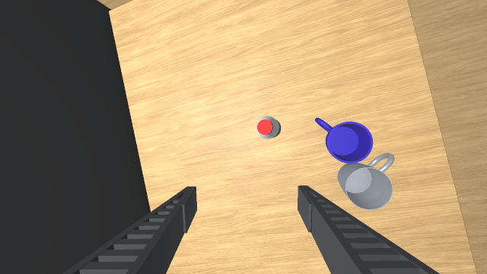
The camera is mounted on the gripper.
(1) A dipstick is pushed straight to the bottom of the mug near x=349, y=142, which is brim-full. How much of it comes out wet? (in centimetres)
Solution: 6.4 centimeters
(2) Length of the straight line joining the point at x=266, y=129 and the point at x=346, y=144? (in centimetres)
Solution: 21.2 centimeters
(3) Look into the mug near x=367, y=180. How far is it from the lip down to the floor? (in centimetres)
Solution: 9.3 centimeters
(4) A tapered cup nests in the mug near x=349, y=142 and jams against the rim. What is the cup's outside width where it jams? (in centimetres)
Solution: 7.7 centimeters
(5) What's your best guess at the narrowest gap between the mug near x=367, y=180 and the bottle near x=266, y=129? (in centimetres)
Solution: 15.9 centimeters
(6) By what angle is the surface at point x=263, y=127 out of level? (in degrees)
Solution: 0 deg
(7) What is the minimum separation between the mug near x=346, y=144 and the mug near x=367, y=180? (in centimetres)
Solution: 0.6 centimeters
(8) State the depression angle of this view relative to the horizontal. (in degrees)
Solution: 76 deg
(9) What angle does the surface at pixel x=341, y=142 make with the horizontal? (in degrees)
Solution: 0 deg
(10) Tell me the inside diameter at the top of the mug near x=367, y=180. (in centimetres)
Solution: 7.7 centimeters
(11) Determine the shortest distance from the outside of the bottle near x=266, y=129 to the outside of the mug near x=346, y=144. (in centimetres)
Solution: 7.8 centimeters
